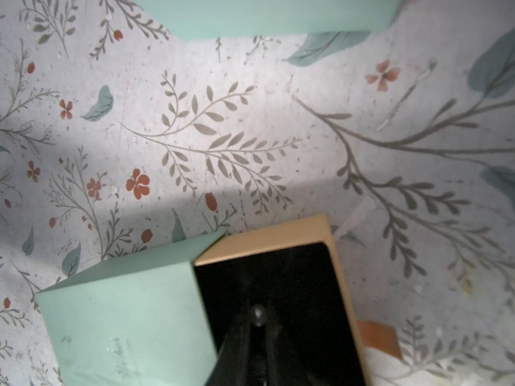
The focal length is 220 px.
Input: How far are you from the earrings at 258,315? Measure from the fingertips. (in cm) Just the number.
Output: 1.2
